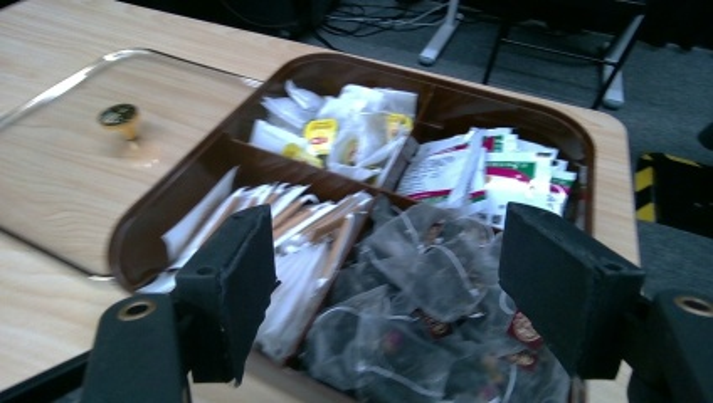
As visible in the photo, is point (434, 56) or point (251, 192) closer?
point (251, 192)

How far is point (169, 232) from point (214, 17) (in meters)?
1.561

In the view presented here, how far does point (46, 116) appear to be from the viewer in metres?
0.364

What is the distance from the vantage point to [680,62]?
1.655 metres

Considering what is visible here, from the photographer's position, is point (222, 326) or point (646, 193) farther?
point (646, 193)

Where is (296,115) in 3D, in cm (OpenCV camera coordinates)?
(-4.9, -7.1, 30.1)

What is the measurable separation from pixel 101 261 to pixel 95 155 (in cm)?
12.2

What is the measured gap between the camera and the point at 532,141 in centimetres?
30.3

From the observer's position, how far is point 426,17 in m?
1.859

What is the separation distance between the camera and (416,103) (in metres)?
0.318

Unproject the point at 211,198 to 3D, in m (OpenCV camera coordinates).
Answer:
(-0.096, -0.001, 0.241)

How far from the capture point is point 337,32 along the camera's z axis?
1741 mm

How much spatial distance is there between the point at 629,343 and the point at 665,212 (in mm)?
1359

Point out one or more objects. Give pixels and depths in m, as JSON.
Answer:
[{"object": "brown compartment box", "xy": [520, 104], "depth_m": 0.297}, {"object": "gold knob", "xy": [120, 116], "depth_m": 0.321}]

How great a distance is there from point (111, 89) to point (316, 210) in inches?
12.20

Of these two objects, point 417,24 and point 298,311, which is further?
point 417,24

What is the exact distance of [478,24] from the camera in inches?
71.34

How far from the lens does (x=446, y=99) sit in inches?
12.39
